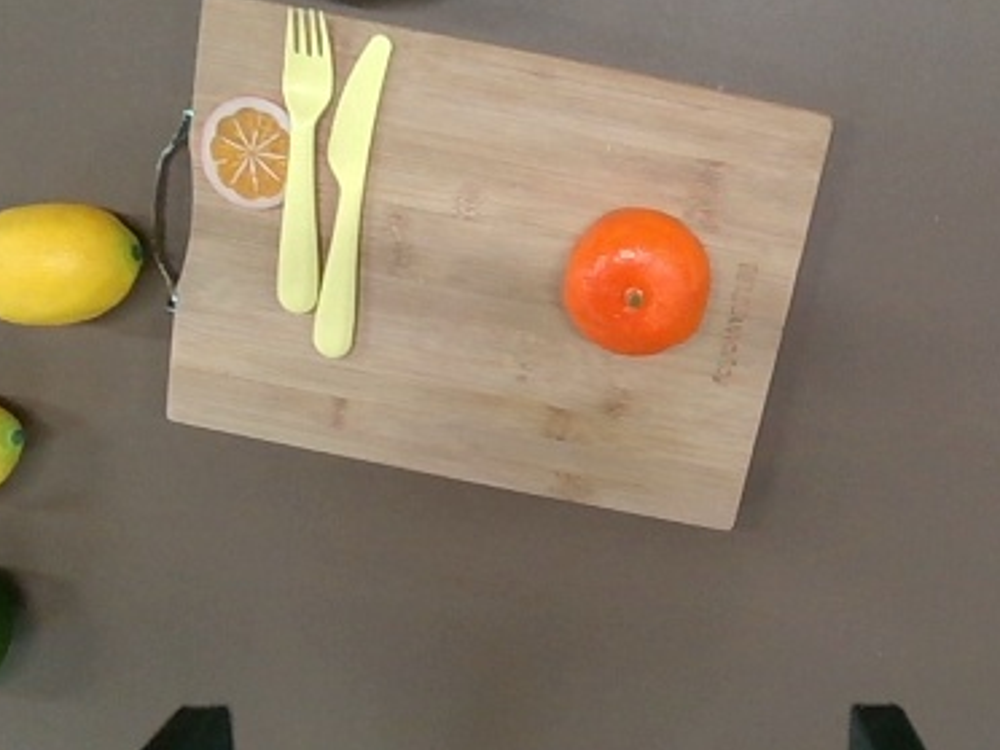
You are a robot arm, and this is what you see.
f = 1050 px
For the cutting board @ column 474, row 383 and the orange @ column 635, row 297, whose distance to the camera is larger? the cutting board
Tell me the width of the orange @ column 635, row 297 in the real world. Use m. 0.069 m
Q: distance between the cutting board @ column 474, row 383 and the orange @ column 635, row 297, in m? 0.124 m
